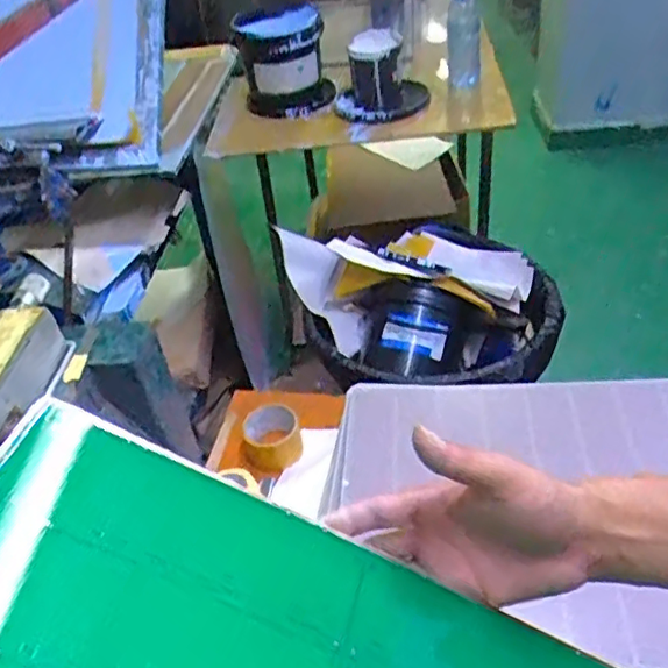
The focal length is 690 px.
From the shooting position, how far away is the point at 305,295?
1465mm

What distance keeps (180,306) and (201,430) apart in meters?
0.550

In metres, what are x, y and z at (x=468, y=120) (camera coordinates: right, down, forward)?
(0.303, -0.481, 1.563)

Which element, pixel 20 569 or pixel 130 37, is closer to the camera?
pixel 20 569

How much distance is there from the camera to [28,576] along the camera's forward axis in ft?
1.097

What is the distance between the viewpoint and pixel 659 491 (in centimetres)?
40.8

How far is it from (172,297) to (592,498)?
2088mm

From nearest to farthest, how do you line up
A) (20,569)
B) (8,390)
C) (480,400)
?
(20,569), (8,390), (480,400)

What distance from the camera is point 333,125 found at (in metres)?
1.570

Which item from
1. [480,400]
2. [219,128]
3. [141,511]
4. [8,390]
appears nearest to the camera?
[141,511]

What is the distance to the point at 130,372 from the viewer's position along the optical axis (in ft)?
2.856

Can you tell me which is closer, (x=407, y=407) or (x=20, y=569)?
(x=20, y=569)

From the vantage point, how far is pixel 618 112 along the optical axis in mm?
2442

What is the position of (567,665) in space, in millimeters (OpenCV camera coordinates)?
(145, 205, 430)

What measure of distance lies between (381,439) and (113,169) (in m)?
0.817

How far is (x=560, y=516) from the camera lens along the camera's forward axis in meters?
0.387

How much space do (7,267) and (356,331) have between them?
2.427 feet

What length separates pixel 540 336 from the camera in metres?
1.342

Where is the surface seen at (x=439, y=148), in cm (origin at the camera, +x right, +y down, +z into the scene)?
(34.3, -60.4, 225.7)

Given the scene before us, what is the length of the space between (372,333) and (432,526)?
1012 mm

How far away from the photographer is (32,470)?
358 mm

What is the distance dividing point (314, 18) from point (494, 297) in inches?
30.26

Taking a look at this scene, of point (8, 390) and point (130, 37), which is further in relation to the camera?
point (130, 37)
